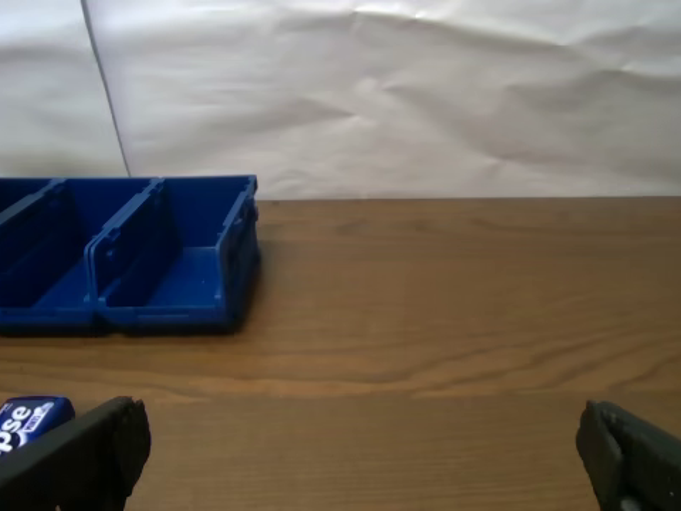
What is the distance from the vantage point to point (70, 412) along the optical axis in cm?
30.4

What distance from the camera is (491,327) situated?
37.8cm

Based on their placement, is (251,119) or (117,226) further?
(251,119)

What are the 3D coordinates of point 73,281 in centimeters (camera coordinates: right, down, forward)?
(-25.3, 2.5, 45.5)

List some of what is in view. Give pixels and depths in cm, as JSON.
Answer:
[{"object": "blue packet", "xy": [7, 435], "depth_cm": 27.5}, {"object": "tray", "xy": [172, 270], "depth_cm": 46.6}, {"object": "white sheet", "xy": [456, 98], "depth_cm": 53.9}]

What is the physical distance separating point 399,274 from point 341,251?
0.240 ft

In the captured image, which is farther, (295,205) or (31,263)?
(295,205)

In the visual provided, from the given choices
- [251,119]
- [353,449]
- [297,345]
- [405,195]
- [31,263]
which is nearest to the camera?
[353,449]

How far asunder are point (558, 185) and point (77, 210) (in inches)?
22.00

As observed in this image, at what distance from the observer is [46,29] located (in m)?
0.522

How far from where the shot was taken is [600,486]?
9.1cm

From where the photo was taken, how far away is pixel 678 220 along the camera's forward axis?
0.541m

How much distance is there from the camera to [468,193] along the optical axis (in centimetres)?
59.6

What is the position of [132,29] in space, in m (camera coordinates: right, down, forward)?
(-0.225, -0.246, 0.519)

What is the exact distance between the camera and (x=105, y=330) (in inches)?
15.11

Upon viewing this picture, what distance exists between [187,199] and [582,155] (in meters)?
0.471

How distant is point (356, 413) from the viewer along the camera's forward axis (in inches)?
12.08

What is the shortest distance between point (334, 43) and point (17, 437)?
1.486 feet
